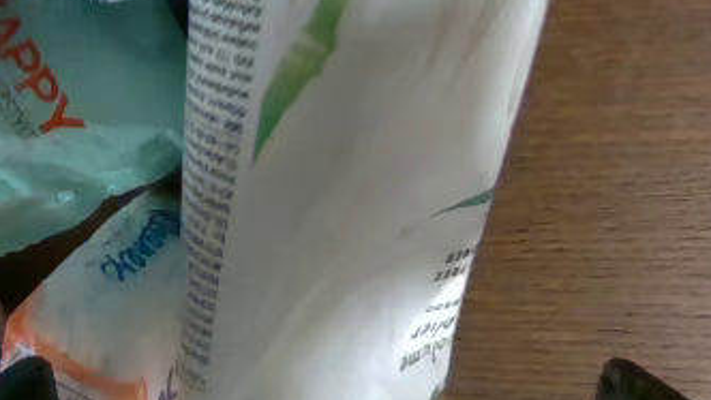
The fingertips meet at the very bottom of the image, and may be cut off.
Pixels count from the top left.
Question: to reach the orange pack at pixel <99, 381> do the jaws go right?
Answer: no

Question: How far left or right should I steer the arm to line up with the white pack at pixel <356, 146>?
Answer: 5 mm right, roughly.

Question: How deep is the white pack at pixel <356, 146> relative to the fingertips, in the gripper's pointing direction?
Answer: Something like 8 mm.

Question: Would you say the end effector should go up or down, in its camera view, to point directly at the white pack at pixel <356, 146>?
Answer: Camera frame says up.

